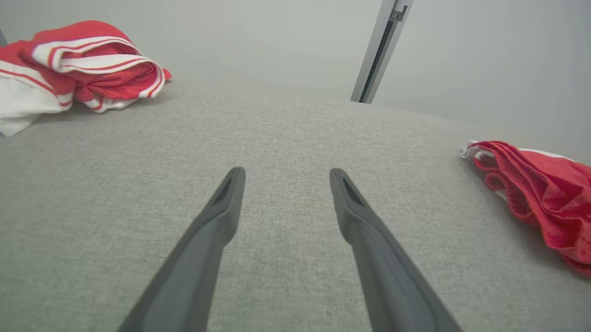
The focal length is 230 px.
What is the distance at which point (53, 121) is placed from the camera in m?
0.222

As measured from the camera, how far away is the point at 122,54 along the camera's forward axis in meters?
0.250

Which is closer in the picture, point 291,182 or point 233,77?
point 291,182

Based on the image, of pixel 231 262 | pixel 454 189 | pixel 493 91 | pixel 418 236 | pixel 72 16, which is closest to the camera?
pixel 231 262

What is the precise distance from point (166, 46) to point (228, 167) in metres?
0.575

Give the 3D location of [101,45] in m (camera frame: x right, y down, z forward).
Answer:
(-0.226, -0.132, 0.253)

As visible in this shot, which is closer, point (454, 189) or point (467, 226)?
point (467, 226)

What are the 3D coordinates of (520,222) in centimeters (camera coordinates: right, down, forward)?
(20.1, 5.7, 19.3)

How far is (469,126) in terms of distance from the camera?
0.350m

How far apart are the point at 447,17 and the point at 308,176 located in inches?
24.94

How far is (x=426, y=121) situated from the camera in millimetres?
337

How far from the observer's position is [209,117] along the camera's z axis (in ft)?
0.857

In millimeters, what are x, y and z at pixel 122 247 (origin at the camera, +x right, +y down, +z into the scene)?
(-106, 55, 135)

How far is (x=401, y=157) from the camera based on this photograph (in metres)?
0.244

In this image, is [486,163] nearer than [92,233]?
No

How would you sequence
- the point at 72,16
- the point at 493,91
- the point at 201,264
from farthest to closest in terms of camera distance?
the point at 493,91
the point at 72,16
the point at 201,264

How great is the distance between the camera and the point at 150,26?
0.562 meters

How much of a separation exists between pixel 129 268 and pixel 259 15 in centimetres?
59.3

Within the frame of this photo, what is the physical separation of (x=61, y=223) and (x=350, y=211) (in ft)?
0.606

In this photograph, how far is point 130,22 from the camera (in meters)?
0.556

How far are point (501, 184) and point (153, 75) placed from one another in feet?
1.325

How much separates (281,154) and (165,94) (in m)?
0.193

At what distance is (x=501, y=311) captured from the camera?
135 millimetres
